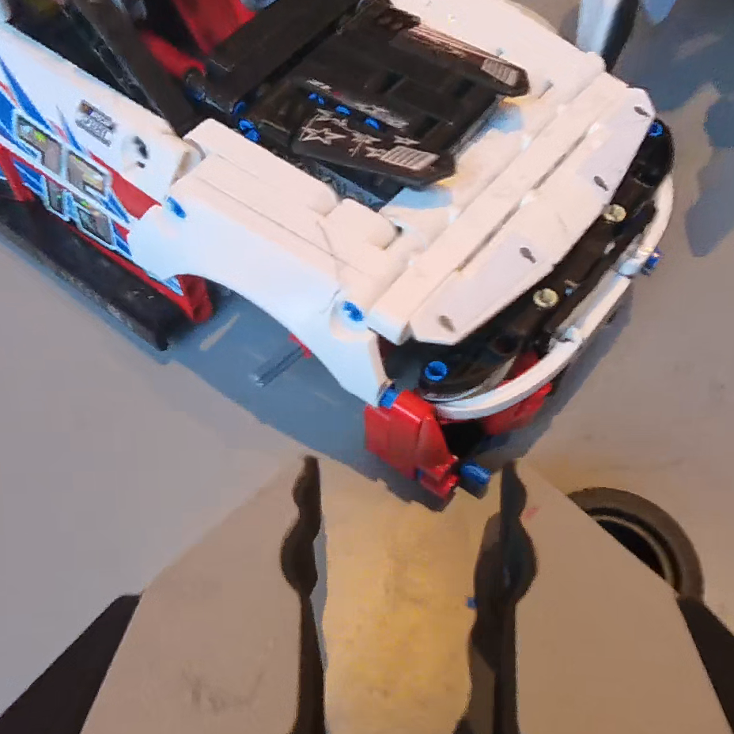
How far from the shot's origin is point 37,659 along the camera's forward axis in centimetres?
14.5

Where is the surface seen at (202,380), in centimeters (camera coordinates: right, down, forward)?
(-4.6, 0.7, 19.0)

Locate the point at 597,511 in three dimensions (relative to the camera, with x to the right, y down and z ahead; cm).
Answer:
(5.5, 3.5, 14.4)

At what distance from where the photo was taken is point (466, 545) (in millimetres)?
161

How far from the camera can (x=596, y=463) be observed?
174 mm

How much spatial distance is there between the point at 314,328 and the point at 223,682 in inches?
3.49

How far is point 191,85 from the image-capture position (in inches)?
6.94

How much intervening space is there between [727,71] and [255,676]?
0.935 ft

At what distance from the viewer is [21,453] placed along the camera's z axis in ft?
0.580

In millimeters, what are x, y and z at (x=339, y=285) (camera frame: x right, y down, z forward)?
(-5, -15, 144)

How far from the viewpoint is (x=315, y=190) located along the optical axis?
160mm

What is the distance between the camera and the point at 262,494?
0.379ft

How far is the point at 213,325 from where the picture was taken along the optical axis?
0.659ft

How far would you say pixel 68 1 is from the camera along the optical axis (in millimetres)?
165
